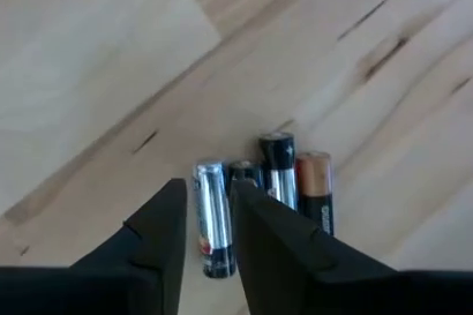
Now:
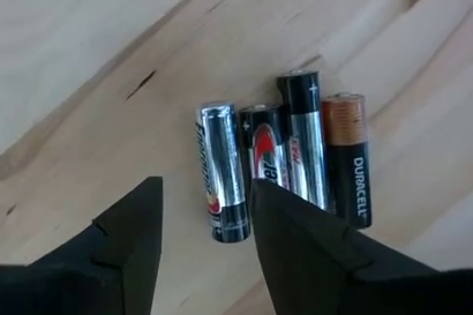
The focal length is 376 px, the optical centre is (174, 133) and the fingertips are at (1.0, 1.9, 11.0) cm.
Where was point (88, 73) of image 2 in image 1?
[100, 131]
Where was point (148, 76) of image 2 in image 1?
[151, 135]
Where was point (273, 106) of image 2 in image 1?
[256, 163]
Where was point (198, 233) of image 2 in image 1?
[193, 269]
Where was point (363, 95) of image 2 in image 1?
[329, 154]
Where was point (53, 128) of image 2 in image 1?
[67, 179]
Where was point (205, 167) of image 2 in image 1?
[200, 215]
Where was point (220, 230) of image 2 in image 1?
[211, 268]
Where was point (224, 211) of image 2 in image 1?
[214, 253]
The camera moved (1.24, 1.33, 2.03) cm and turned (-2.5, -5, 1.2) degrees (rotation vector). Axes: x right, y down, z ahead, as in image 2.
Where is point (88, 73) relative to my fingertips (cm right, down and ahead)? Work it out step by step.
Same point in image 1: (100, 131)
Lens distortion: small
With the camera's turn undone = (100, 131) rotated by (2.5, 5, -1.2) degrees = (133, 116)
Disparity in x = 133 − 88 = 45 px
Pixels from centre = 133 − 174 = -41 px
Depth = (focal length × move right − pixels from centre × move ahead) ÷ disparity = (376 × 1.24 − (-41) × 2.03) ÷ 45 = (466.24 − (-83.23)) ÷ 45 = 549.47 ÷ 45 = 12.2 cm
Right of the camera = (x − centre x) × depth ÷ focal length = (88 − 174) × 12.2 ÷ 376 = -2.8 cm
Down from the camera = (y − centre y) × depth ÷ focal length = (73 − 133) × 12.2 ÷ 376 = -1.9 cm
From the fingertips = (right, down, depth) − fingertips = (-2.8, -1.9, 12.2) − (1.0, 1.9, 11.0) = (-3.8, -3.8, 1.2) cm
Between the fingers? no
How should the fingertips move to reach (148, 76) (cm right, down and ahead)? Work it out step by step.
Same point in image 1: (151, 135)
Lens distortion: small
With the camera's turn undone = (151, 135) rotated by (2.5, 5, -1.2) degrees = (184, 119)
Disparity in y = 119 − 76 = 43 px
Pixels from centre = 119 − 133 = -14 px
Depth = (focal length × move down − pixels from centre × move ahead) ÷ disparity = (376 × 1.33 − (-14) × 2.03) ÷ 43 = (500.08 − (-28.42)) ÷ 43 = 528.5 ÷ 43 = 12.3 cm
Right of the camera = (x − centre x) × depth ÷ focal length = (148 − 174) × 12.3 ÷ 376 = -0.9 cm
Down from the camera = (y − centre y) × depth ÷ focal length = (76 − 133) × 12.3 ÷ 376 = -1.9 cm
From the fingertips = (right, down, depth) − fingertips = (-0.9, -1.9, 12.3) − (1.0, 1.9, 11.0) = (-1.9, -3.8, 1.3) cm
Between the fingers? no
